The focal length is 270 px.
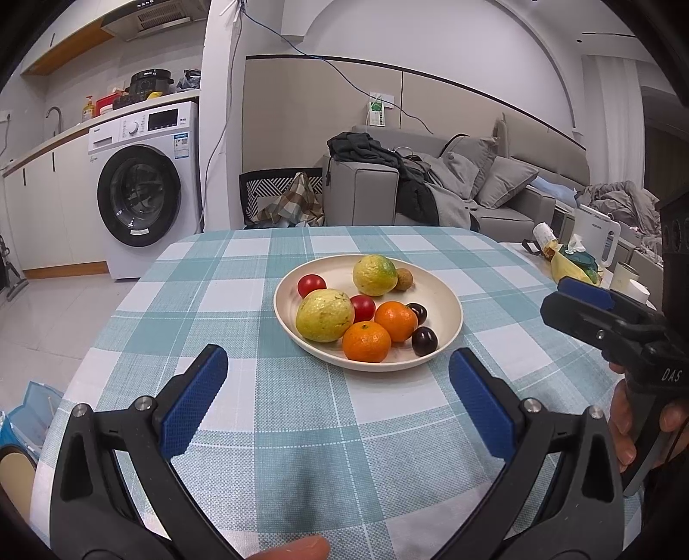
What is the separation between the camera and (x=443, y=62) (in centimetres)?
144.6

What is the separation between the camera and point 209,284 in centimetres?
32.4

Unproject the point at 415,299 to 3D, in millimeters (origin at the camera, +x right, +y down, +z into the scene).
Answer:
(95, 35, 310)

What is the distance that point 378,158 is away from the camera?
102.3 cm

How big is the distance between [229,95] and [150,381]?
122.4 cm

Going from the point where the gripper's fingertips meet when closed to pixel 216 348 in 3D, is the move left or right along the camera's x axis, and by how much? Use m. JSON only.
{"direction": "left", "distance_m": 0.051}

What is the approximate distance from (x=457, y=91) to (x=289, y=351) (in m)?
2.228

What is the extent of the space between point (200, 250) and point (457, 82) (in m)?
2.187

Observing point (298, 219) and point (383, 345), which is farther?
point (298, 219)

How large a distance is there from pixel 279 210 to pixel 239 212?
24.6cm

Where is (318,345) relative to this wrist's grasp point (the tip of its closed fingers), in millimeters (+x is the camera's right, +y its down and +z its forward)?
(-17, 34, 103)

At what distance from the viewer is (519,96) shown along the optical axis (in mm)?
1640

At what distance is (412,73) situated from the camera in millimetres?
1466

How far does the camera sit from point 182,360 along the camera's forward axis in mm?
206

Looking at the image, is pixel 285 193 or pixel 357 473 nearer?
pixel 357 473

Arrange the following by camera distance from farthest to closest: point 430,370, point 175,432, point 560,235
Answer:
point 560,235, point 430,370, point 175,432

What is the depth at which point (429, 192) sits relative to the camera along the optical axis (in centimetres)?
108.6

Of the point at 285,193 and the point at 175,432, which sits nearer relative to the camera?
the point at 175,432

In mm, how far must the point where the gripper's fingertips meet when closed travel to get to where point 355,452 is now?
90

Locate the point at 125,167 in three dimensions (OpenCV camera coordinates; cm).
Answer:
(-101.3, -49.2, 88.9)

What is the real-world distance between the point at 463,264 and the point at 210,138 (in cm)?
111.1

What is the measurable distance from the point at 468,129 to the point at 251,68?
1.687 metres

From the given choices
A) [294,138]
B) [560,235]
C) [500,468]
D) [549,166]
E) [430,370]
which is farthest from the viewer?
[549,166]

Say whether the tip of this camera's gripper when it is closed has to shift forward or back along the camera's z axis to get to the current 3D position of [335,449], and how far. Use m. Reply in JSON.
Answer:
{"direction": "forward", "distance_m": 0.019}

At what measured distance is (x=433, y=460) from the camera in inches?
5.40

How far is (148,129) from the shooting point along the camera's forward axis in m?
0.826

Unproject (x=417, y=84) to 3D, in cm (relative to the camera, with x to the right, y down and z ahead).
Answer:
(58.4, -134.9, 151.6)
